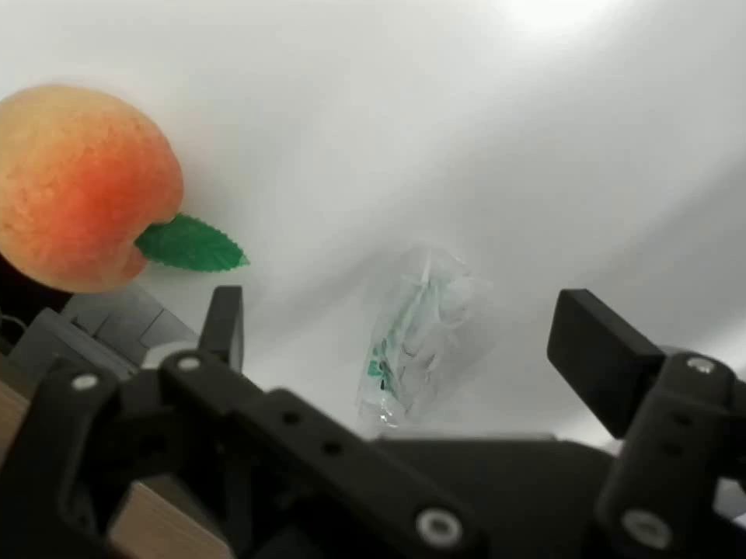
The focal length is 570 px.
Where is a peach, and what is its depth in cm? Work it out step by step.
Position in the image: (74, 186)
Endpoints: (8, 261), (173, 150)
Apparent size = √((173 - 8)² + (261 - 150)²) = 199 px
Physical size ≈ 8.3 cm
Depth = focal length · physical size / apparent size = 570 · 8.3 / 199 = 23.8 cm
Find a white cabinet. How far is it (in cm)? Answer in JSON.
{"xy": [319, 132], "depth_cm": 24.8}
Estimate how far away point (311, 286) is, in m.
0.274
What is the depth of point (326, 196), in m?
0.258
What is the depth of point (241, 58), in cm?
24.2
